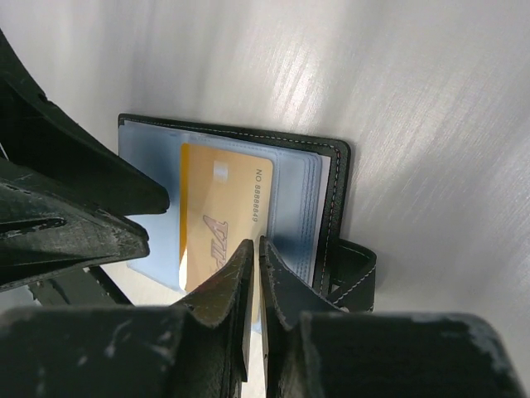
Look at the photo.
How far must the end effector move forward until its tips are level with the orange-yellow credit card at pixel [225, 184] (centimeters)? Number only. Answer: 2.8
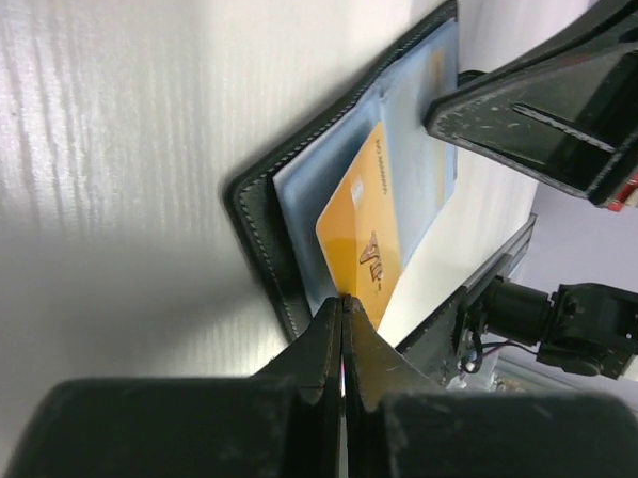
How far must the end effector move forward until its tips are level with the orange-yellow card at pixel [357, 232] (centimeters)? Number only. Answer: 1.9
